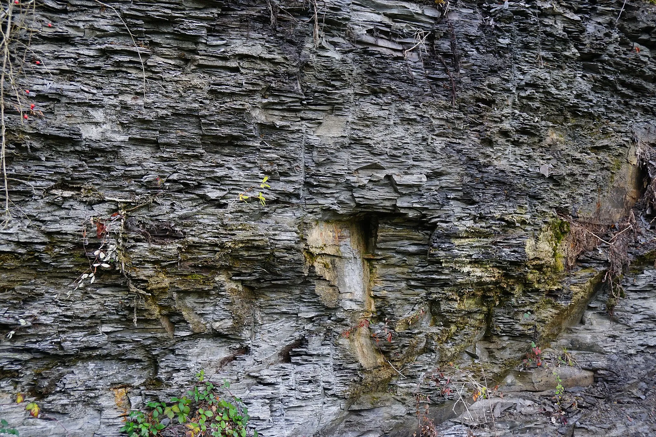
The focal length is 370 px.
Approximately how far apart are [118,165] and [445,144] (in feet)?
10.4

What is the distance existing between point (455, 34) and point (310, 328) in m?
3.51

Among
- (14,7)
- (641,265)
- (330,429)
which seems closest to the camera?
(14,7)

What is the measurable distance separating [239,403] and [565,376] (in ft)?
12.8

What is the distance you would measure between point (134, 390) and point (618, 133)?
19.7 feet

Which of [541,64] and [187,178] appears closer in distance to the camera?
[187,178]

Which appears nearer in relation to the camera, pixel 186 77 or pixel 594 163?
pixel 186 77

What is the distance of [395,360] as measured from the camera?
4016 millimetres

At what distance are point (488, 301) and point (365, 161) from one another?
7.07 ft

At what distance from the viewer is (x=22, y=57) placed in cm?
294

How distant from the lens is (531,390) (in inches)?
175

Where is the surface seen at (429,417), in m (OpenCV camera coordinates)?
(1.14, 2.24, 4.14)

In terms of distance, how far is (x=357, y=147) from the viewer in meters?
3.70

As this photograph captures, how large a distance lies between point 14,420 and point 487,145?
16.6 feet

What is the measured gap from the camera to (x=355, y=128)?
12.1 feet

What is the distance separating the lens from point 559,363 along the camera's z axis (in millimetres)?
4508

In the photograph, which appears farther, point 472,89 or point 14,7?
point 472,89

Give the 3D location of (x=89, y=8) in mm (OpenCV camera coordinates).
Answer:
(-1992, -1758, 3080)

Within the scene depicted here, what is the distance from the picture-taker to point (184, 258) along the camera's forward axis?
3.31m

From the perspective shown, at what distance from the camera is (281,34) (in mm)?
3506

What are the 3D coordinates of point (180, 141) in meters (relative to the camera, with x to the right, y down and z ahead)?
(-1.33, -0.70, 3.31)

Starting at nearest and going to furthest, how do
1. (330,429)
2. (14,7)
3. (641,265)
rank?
(14,7), (330,429), (641,265)

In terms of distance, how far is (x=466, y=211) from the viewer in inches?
156
